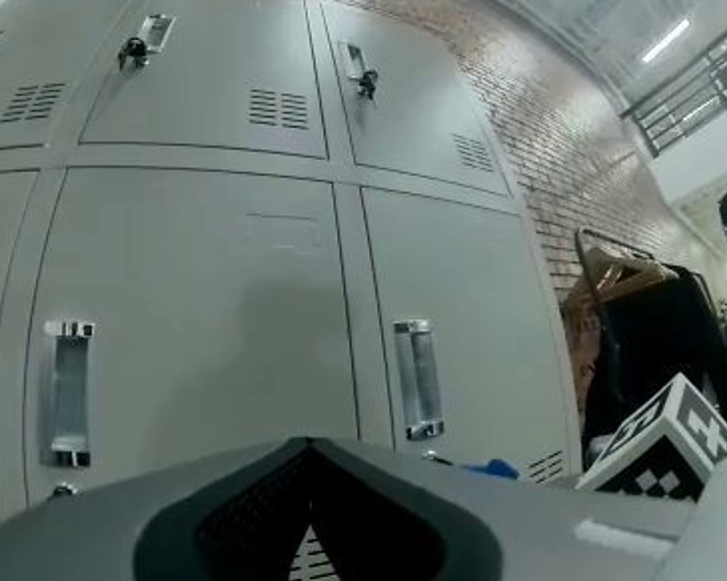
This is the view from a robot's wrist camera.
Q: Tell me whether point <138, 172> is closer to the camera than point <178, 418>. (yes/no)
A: No.
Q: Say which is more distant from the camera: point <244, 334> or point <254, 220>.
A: Point <254, 220>.
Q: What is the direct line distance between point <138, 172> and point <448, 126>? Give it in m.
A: 0.428m.
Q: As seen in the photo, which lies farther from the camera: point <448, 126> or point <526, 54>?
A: Point <526, 54>.
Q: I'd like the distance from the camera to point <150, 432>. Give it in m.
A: 0.170m.
